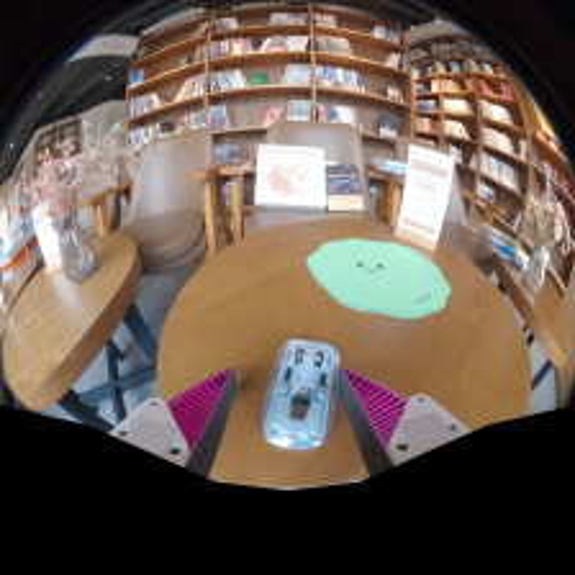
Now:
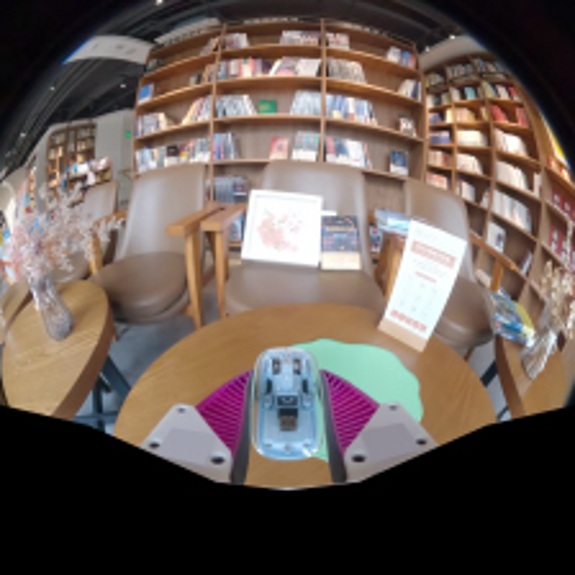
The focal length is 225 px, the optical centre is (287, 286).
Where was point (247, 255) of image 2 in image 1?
[260, 201]
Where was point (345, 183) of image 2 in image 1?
[343, 137]
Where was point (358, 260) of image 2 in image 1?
[360, 202]
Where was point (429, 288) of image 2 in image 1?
[432, 196]
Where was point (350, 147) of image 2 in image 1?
[341, 112]
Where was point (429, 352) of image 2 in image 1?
[441, 253]
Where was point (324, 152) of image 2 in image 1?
[317, 117]
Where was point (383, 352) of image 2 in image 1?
[403, 248]
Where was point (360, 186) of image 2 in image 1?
[357, 139]
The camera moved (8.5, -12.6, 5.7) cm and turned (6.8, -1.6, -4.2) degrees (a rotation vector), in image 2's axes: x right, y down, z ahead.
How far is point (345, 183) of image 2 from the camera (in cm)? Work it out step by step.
Match in image 1: (343, 137)
Lens distortion: too large to triangulate
Estimated depth ≈ 87.6 cm
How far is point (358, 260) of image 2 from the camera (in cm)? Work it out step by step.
Match in image 1: (360, 202)
Lens distortion: too large to triangulate
Estimated depth ≈ 83.6 cm
